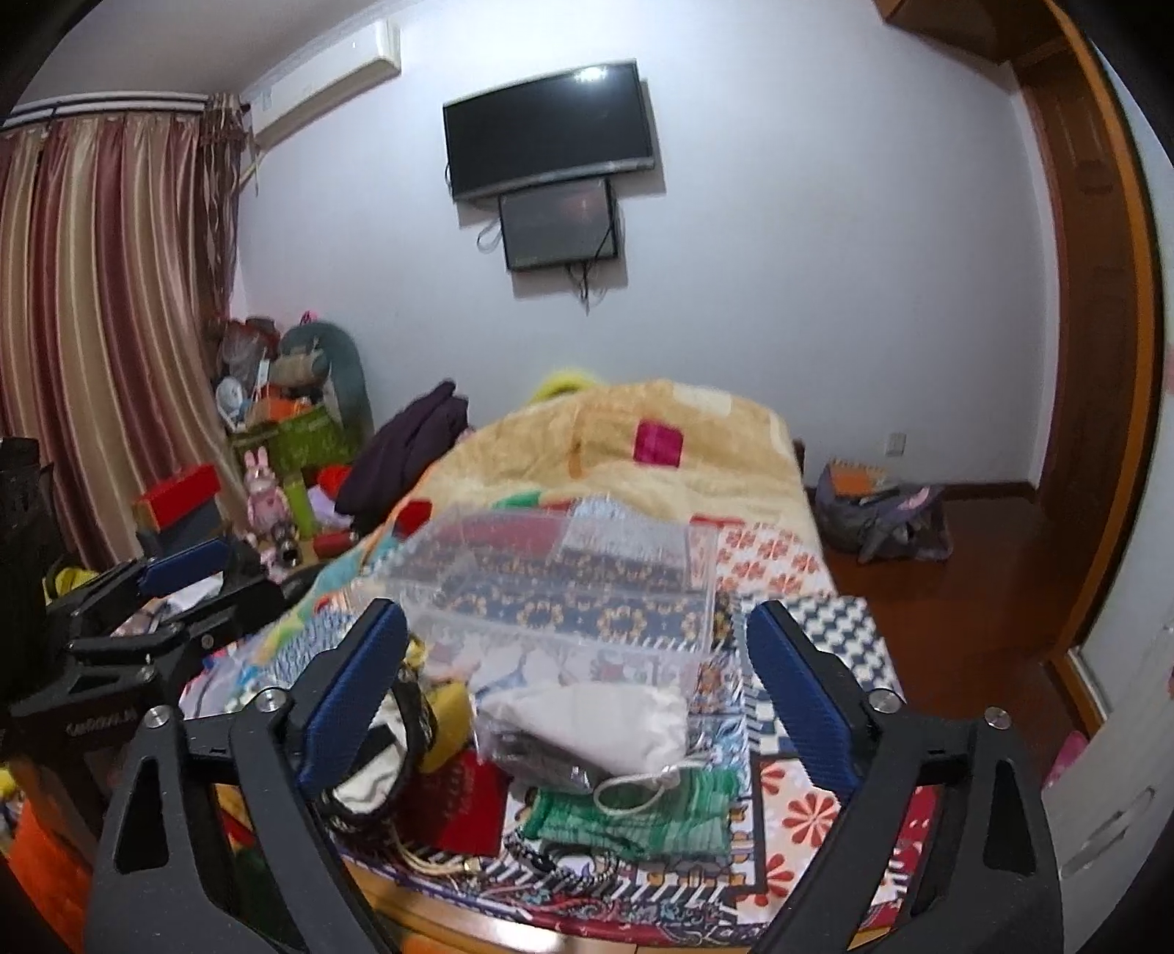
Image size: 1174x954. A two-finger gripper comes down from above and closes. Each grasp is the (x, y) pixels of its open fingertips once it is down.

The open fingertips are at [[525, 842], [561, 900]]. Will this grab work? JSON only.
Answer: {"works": false, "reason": "blocked"}

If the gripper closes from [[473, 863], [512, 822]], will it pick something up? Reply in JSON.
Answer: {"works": false, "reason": "misses"}

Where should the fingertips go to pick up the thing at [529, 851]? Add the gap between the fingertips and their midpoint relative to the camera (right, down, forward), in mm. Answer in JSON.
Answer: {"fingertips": [[522, 889], [561, 853]], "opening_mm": 30, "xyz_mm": [-16, 201, 174]}

